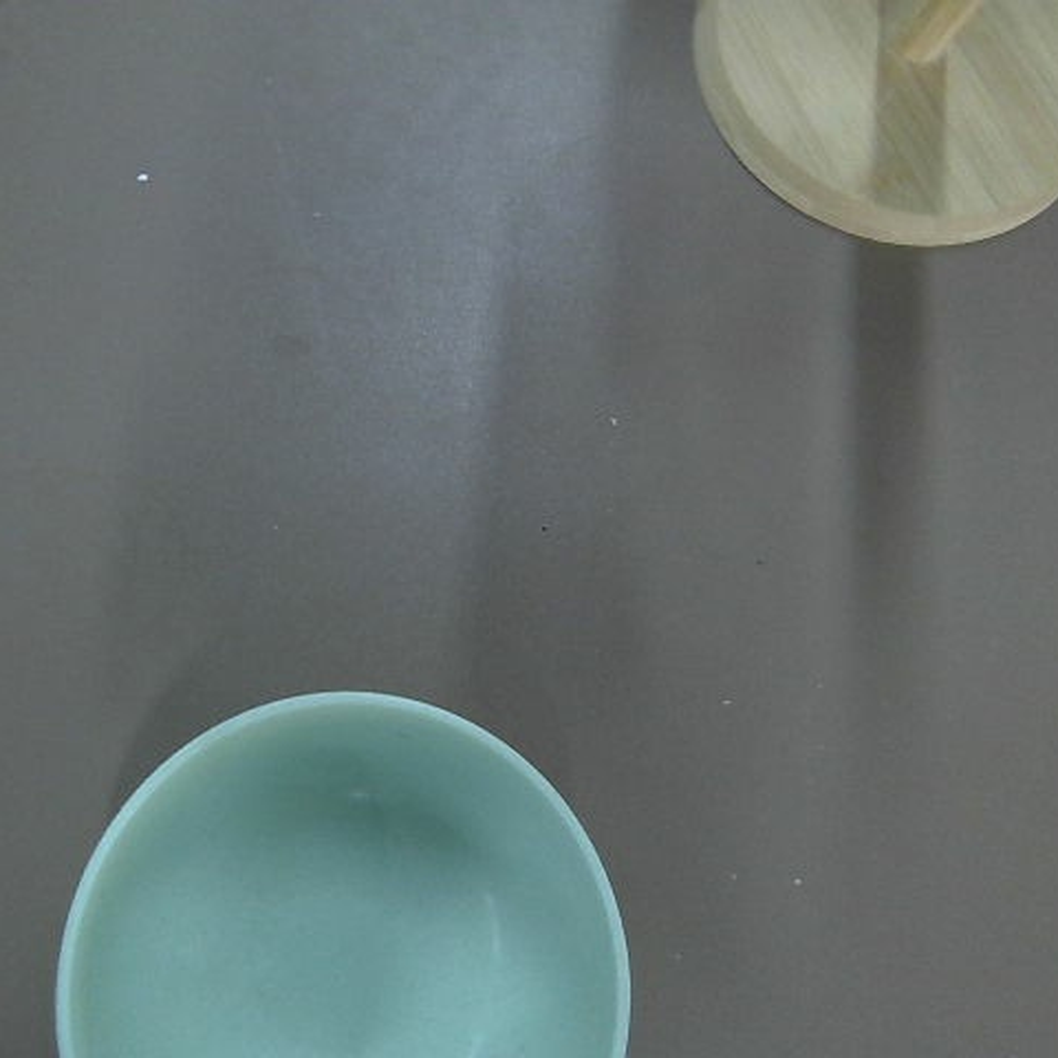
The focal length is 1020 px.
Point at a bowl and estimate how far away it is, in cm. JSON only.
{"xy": [347, 876], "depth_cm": 29.5}
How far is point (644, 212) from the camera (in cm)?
35.7
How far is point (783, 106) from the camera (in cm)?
35.8
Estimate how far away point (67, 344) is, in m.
0.34
